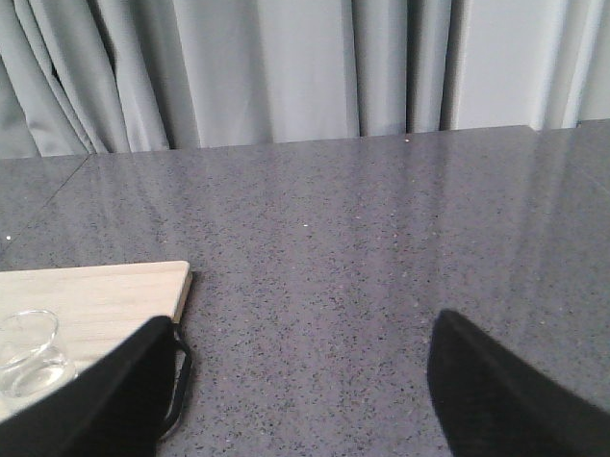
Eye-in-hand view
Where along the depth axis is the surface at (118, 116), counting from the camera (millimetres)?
Maybe 713 mm.
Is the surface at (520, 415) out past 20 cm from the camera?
no
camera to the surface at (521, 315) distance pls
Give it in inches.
Somewhere near 15.2 in.
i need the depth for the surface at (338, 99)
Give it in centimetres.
It's 69.8 cm away.
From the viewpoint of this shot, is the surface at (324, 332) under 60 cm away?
yes
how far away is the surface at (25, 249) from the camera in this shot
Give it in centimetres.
Looks like 51.9 cm.
